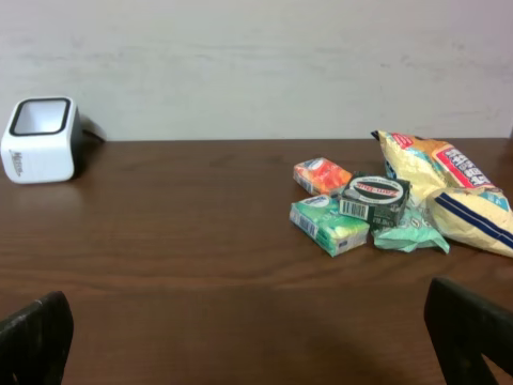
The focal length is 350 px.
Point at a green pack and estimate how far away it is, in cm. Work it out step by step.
Position in the image: (337, 230)
Edge pixels: (302, 200), (356, 245)
Size in pixels = sqrt((356 - 302)^2 + (245 - 200)^2) = 70 px
Real size ≈ 7.6 cm
Depth = focal length * real size / size in pixels = 350 * 7.6 / 70 = 38.0 cm
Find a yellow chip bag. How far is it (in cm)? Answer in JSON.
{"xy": [465, 203], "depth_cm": 34.0}
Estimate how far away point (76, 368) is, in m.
0.253
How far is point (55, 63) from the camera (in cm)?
52.0
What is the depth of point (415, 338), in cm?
28.0
